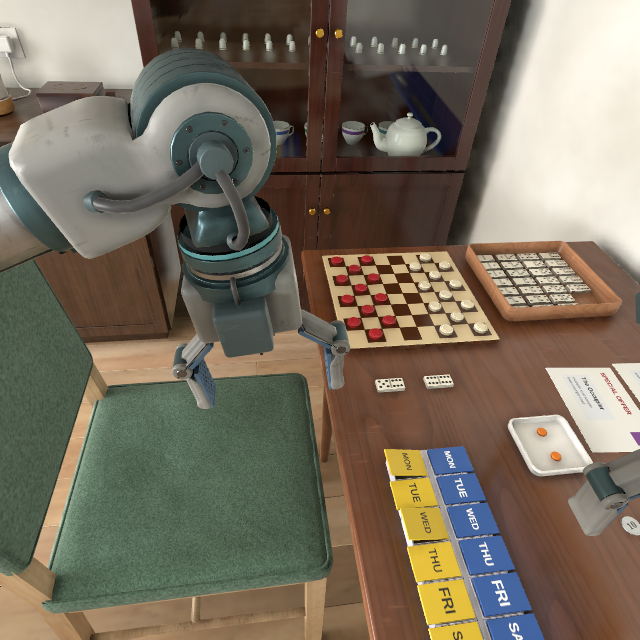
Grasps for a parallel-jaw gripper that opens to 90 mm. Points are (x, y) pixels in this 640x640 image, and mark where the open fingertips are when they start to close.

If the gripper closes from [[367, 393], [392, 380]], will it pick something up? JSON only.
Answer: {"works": false, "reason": "finger_hits_object"}

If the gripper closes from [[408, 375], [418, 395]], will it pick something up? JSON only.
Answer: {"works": false, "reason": "misses"}

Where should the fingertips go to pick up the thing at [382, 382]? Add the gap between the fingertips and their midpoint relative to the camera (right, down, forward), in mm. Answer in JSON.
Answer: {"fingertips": [[383, 376], [389, 397]], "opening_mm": 44, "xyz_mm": [105, 106, 724]}

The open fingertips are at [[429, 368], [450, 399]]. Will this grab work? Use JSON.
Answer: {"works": true}

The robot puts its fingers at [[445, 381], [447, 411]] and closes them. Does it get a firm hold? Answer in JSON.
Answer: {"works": false, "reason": "finger_hits_object"}

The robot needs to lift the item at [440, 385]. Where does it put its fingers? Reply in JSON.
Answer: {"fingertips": [[434, 372], [443, 393]]}

